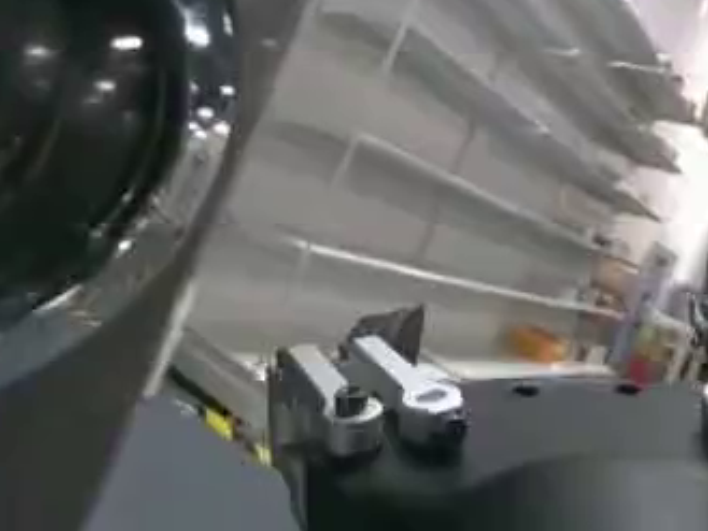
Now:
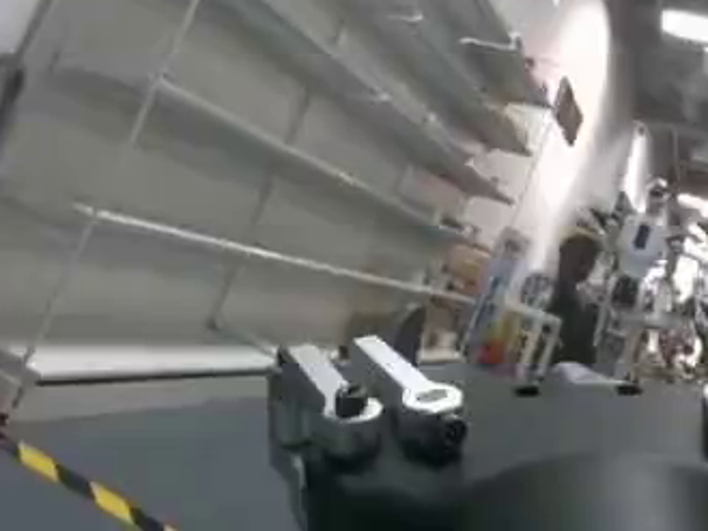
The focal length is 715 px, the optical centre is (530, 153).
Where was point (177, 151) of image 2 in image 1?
[364, 185]
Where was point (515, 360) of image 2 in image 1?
[660, 374]
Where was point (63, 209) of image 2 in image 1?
[275, 241]
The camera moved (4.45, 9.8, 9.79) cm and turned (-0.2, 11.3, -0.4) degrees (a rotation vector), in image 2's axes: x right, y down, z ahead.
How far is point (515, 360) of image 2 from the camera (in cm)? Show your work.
Same point in image 1: (660, 374)
Lens distortion: small
Without the rotation = (660, 374) rotated by (0.2, -11.3, 0.4) degrees = (516, 368)
Parallax in y = 368 − 360 = 8 px, too small to triangulate
Depth ≈ 584.0 cm
